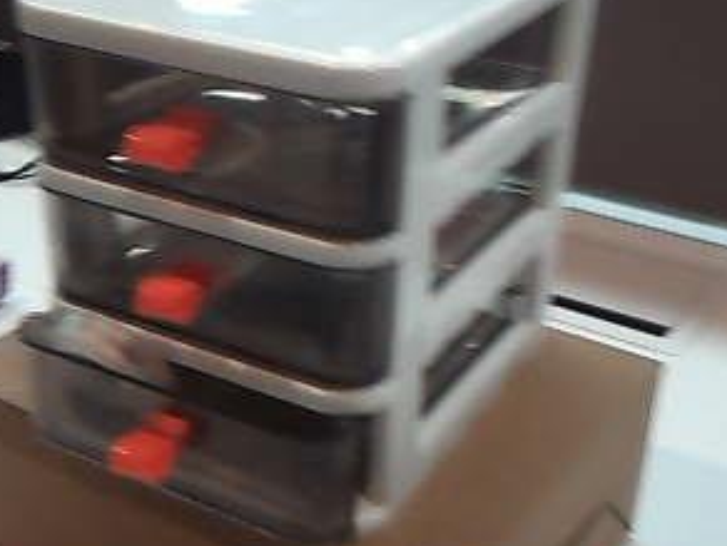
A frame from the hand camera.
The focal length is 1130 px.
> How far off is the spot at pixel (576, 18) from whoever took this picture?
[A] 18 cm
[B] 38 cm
B
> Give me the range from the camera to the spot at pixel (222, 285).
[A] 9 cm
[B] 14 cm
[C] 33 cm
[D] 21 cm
C
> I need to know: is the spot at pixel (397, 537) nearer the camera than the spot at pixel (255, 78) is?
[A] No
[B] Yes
A
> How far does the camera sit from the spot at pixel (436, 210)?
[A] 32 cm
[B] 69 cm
A
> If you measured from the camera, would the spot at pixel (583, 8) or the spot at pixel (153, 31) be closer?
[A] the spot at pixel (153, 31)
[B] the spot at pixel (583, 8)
A
